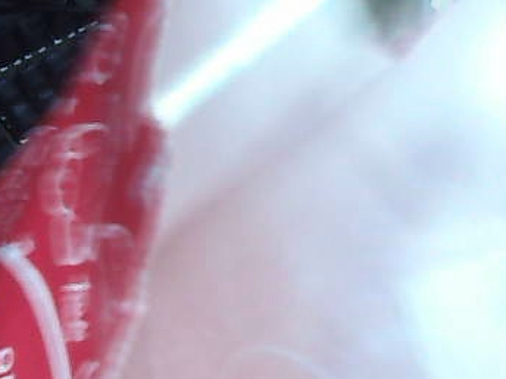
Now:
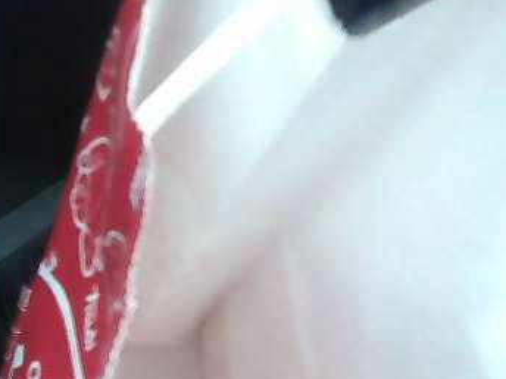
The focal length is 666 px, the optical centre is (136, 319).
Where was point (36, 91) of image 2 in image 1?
out of view
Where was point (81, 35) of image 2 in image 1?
out of view
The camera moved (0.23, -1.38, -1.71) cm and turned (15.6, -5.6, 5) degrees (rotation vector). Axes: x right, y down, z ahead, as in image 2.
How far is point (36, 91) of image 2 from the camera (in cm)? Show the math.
Same point in image 1: out of view, so can't triangulate
Depth by eye ≈ 30.7 cm
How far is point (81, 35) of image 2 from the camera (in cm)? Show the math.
Same point in image 1: out of view, so can't triangulate
Depth by eye ≈ 30.9 cm
